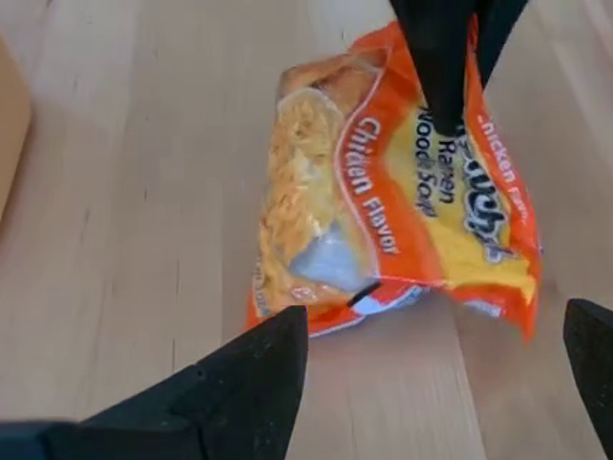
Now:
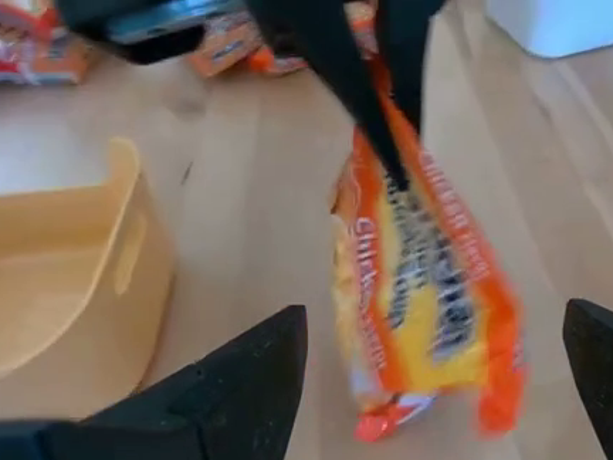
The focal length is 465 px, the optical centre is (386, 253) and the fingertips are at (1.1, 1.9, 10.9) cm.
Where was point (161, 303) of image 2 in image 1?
[12, 149]
